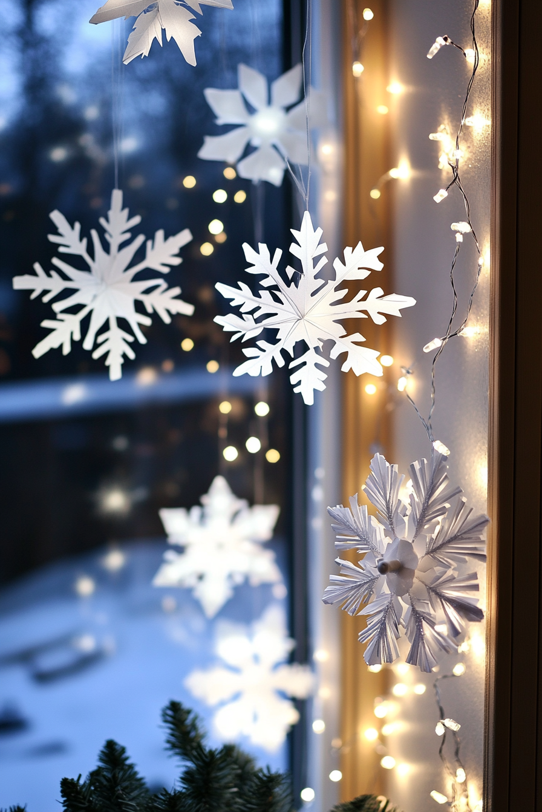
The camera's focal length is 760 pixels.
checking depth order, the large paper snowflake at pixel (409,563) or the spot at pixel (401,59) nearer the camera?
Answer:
The large paper snowflake at pixel (409,563).
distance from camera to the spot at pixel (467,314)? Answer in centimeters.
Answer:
58.5 centimeters.
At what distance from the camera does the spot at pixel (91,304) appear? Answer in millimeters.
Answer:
687 millimeters.
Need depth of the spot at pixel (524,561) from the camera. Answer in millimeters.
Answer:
540 millimeters.
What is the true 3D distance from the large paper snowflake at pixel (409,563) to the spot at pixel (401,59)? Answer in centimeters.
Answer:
46.3 centimeters.
